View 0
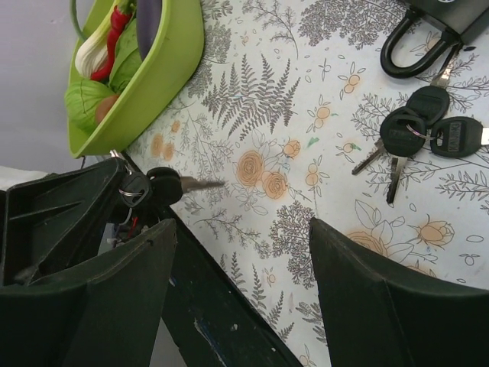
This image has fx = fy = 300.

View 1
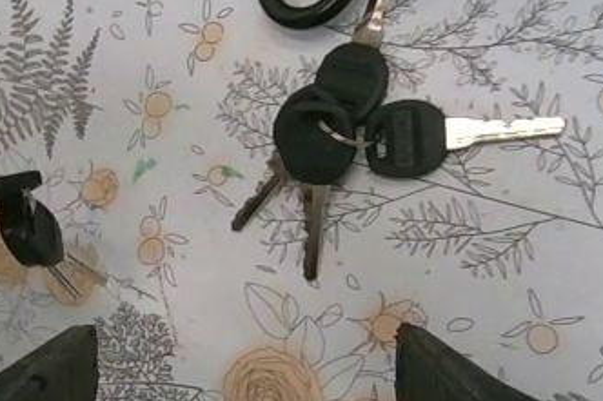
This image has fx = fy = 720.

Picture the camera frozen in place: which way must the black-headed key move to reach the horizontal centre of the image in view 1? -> Left.
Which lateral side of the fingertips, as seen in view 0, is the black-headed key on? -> Right.
